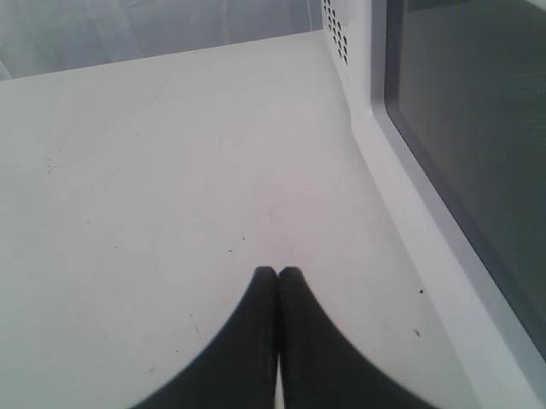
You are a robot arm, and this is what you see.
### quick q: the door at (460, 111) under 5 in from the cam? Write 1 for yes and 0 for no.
0

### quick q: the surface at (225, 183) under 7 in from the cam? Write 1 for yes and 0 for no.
0

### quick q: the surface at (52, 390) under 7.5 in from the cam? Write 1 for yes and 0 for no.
0

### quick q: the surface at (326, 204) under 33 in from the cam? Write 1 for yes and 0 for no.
1

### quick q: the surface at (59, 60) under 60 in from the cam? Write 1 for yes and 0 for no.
1

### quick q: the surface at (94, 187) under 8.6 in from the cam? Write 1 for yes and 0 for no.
0

